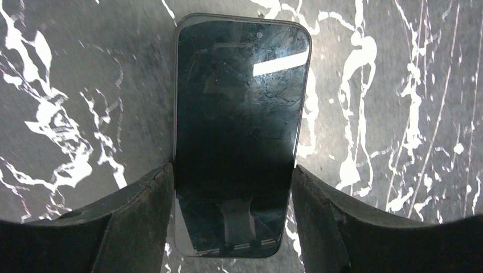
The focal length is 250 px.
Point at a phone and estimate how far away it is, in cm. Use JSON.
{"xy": [244, 55], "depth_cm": 12.5}
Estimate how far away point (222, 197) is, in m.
0.15
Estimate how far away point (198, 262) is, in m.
0.17
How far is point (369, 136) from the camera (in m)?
0.16
